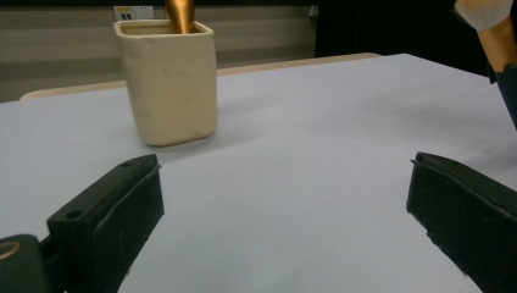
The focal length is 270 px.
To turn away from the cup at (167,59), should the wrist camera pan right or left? right
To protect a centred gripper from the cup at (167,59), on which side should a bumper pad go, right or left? left
